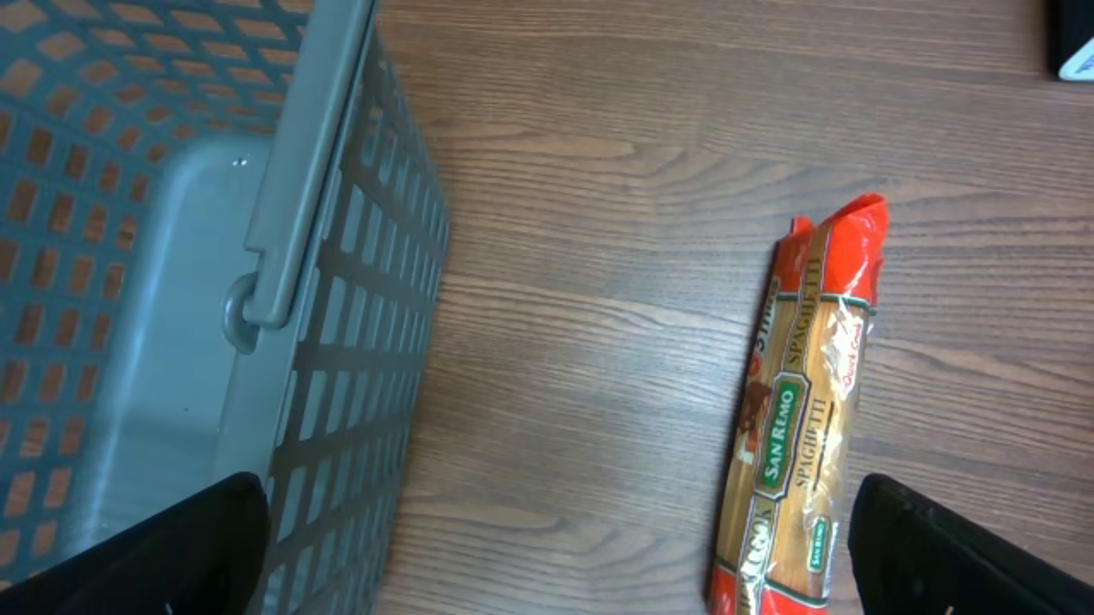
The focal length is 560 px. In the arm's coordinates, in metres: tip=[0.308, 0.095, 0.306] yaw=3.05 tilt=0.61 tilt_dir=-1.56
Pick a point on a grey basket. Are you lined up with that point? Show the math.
Grey basket: at (226, 219)
Spot straight below the gripper: (580, 420)
Gap right in the picture: about -0.284 m
Gap up in the picture: about 0.156 m
Picture right, in the arm's axes = (cos(yaw), sin(yaw)) = (cos(3.05), sin(3.05)) = (-0.996, 0.091)
Picture up, in the arm's axes = (-sin(yaw), cos(yaw)) = (-0.091, -0.996)
Move = gap right * picture right + gap up * picture up = -0.284 * (-0.996, 0.091) + 0.156 * (-0.091, -0.996) = (0.269, -0.181) m
Target = tip + move = (0.308, 0.095) + (0.269, -0.181) = (0.577, -0.086) m
Distance to move = sqrt(0.269^2 + (-0.181)^2) = 0.324 m
Lined up (within 0.02 m)? 0.324 >= 0.02, so no
